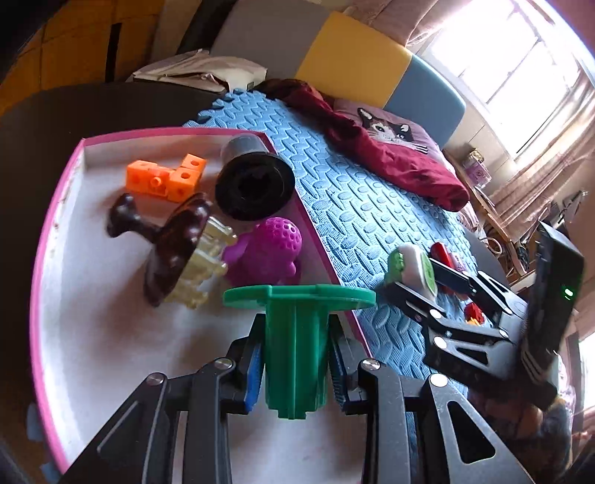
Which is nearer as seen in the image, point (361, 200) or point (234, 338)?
point (234, 338)

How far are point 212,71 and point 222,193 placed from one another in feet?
1.480

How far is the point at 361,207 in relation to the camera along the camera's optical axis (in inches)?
10.16

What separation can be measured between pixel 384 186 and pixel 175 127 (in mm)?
293

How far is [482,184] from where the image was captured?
106.2cm

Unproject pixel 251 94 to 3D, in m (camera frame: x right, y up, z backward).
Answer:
(-0.077, 0.296, -0.325)

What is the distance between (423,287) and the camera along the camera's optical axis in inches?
6.25

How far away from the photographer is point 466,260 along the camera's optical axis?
0.354m

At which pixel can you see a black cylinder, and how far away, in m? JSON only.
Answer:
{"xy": [253, 182], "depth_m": 0.155}

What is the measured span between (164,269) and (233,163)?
88 mm

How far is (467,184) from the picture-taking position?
0.843 meters

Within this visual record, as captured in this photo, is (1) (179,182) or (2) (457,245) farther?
(2) (457,245)

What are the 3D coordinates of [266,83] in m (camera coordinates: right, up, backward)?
(-0.090, 0.551, -0.552)

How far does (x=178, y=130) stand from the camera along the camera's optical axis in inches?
6.37

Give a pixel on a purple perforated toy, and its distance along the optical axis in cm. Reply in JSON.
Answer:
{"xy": [272, 250], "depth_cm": 12.8}

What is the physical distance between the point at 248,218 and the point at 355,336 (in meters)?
0.115

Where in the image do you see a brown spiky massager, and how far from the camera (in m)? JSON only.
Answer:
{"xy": [175, 242], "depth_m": 0.086}

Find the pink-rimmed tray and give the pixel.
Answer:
[56,209]

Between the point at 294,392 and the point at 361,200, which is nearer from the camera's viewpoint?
the point at 294,392

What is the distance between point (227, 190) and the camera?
0.147m

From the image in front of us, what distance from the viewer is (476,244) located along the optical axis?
47.8 centimetres
